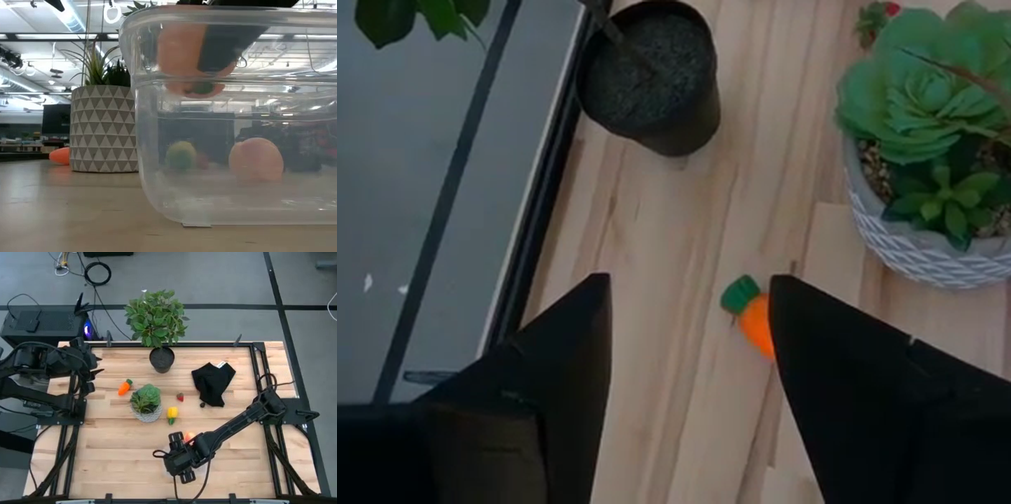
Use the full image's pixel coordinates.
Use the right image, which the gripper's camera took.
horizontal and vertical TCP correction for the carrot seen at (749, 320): right: 6.5 centimetres; down: 15.2 centimetres
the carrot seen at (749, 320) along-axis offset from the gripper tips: 24.4 centimetres
